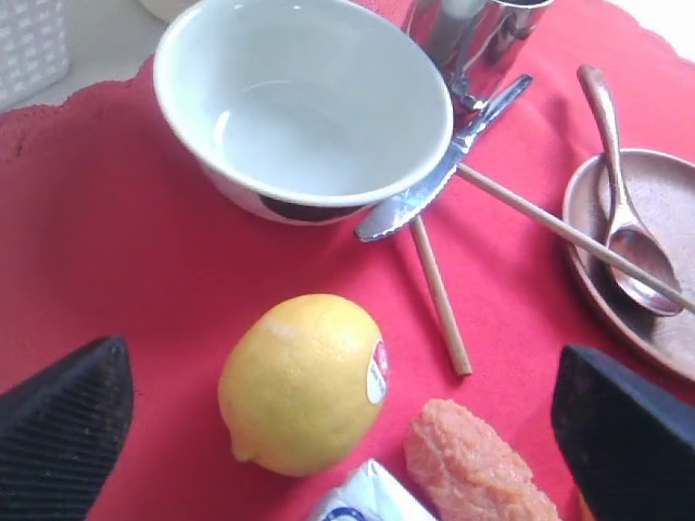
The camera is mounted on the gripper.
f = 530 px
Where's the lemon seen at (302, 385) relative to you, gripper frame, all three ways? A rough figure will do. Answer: 1 centimeter left / 3 centimeters down / 3 centimeters forward
